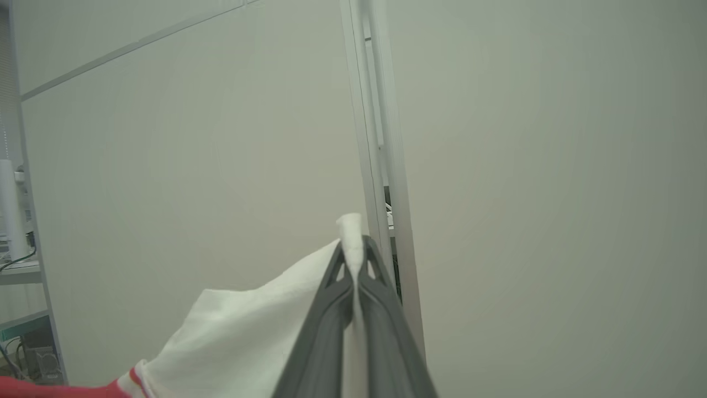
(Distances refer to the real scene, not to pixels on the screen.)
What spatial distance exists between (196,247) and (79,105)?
17.50 inches

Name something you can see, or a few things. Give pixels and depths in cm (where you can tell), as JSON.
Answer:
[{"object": "garment", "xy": [248, 337]}, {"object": "metal post", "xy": [381, 139], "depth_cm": 48.5}]

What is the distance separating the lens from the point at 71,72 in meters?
0.587

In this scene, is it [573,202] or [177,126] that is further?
[177,126]

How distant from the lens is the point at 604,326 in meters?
0.400

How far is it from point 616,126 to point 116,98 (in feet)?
3.165

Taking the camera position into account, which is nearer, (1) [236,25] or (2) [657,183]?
(2) [657,183]

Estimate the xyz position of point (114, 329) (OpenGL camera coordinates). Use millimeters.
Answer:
(-590, -270, -652)

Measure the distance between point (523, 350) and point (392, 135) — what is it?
421 mm

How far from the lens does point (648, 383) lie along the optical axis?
382 mm

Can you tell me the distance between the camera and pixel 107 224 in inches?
24.32

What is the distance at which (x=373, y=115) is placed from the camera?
0.477m

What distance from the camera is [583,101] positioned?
386 mm

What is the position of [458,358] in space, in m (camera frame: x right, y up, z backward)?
(0.184, -0.243, -0.477)

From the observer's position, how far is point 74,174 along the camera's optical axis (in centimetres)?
61.4

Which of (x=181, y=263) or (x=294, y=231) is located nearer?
(x=294, y=231)

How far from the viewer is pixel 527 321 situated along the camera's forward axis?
436mm

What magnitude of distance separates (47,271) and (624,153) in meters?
1.181
